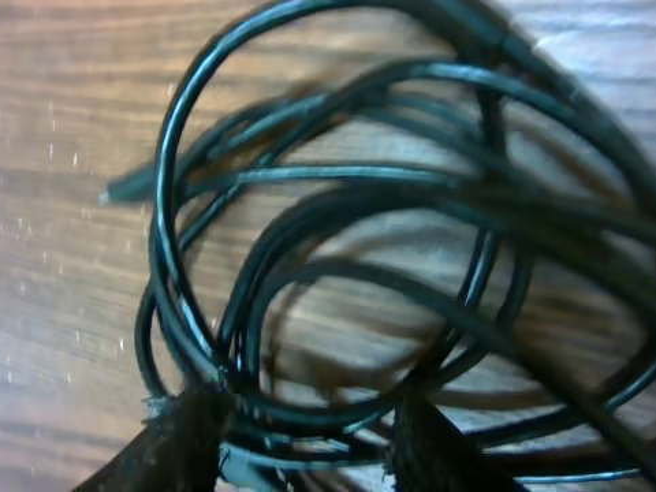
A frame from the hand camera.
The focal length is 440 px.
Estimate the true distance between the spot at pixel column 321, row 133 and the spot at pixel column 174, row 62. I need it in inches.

Around 2.2 in.

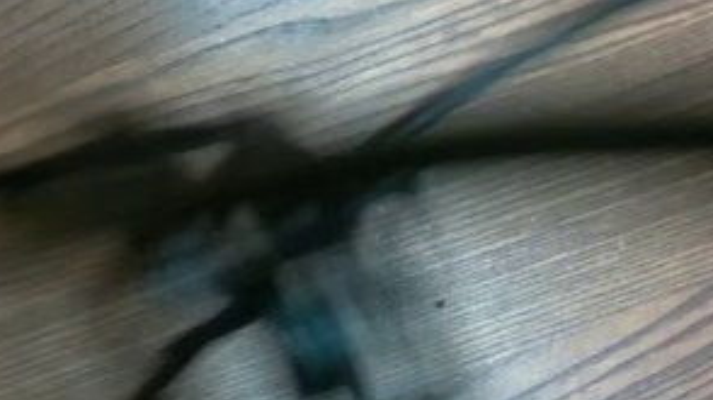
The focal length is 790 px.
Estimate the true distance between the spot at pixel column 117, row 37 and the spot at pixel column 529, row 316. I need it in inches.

Around 7.7 in.

